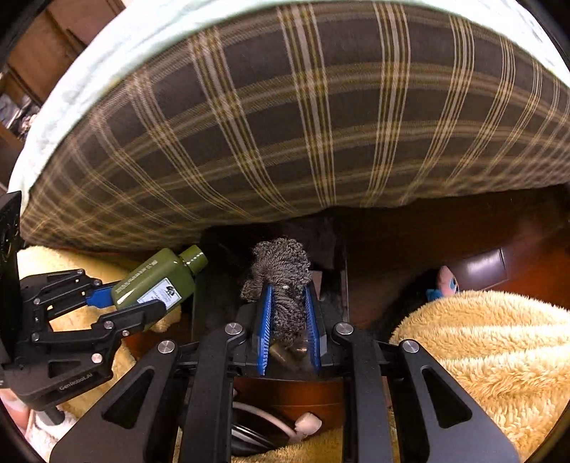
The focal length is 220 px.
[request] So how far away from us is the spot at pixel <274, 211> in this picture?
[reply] 0.197 metres
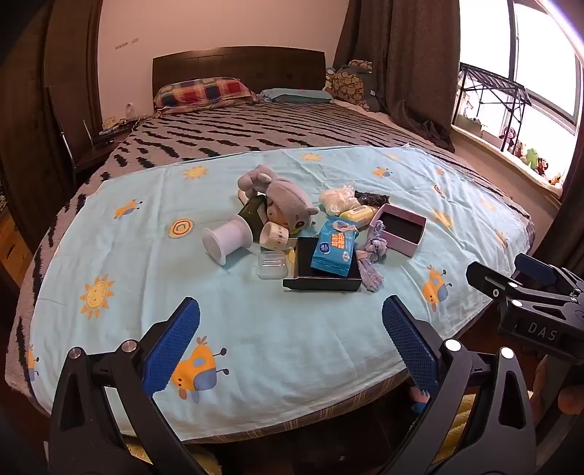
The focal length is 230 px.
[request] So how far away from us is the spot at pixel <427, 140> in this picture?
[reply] 1.058 metres
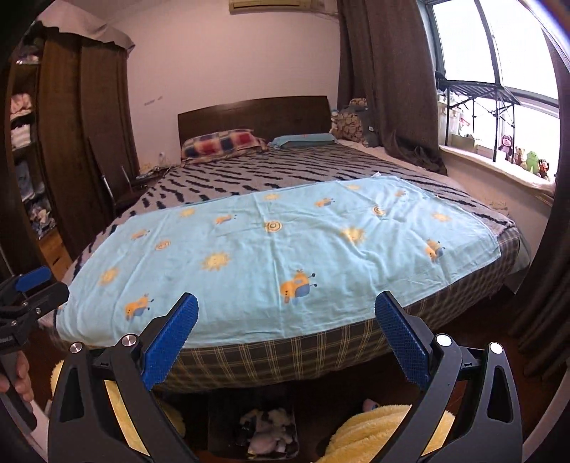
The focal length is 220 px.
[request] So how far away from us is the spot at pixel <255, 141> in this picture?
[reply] 1.581 metres
